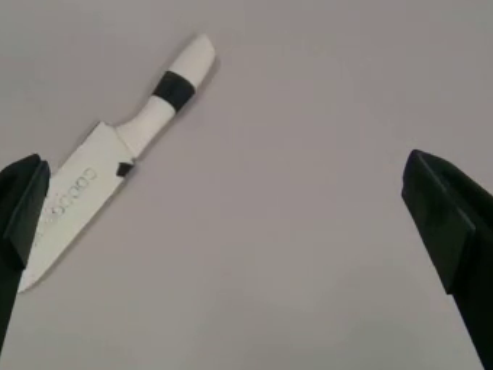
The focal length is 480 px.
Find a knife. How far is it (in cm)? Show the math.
Pixel: (89, 177)
Endpoints: (85, 140), (127, 175)
Size in the image = sqrt((127 - 85)^2 + (175 - 140)^2) = 55 px
Real size: about 3.9 cm
Depth = focal length * real size / size in the image = 480 * 3.9 / 55 = 34.0 cm
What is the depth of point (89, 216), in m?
0.33
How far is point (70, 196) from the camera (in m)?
0.33
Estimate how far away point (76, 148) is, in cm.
33.6
